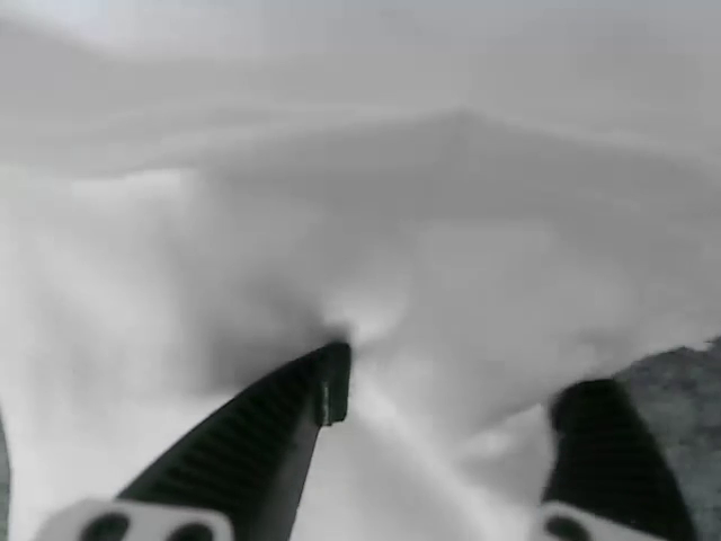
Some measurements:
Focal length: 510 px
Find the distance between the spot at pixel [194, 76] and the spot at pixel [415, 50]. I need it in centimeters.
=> ~4.3 cm
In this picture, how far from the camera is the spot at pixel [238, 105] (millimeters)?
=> ~102 mm
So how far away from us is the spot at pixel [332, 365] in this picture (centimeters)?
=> ~13.8 cm
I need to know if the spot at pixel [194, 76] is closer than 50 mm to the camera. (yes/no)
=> no
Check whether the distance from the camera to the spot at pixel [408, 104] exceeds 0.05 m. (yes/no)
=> yes
